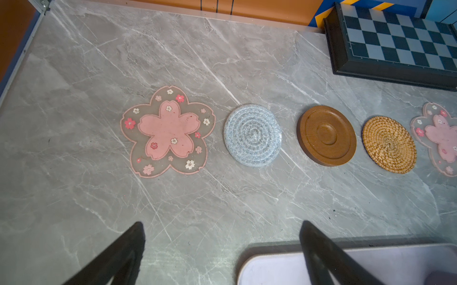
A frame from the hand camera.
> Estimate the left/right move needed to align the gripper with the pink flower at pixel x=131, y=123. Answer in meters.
0.148m to the left
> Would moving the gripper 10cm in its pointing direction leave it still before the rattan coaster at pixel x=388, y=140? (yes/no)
yes
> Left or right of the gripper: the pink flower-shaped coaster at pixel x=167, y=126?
left
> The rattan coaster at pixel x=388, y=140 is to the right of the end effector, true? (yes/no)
yes
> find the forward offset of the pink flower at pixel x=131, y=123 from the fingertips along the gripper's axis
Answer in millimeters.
roughly 188mm
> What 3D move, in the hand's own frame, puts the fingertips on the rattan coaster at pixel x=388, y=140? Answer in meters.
0.324m to the right, 0.052m down and 0.212m forward
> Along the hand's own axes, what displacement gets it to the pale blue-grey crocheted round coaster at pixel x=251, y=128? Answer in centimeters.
5.3cm to the right, 2.2cm down and 19.9cm forward
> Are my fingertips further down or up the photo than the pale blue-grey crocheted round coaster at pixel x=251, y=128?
down
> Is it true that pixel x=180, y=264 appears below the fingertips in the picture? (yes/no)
yes
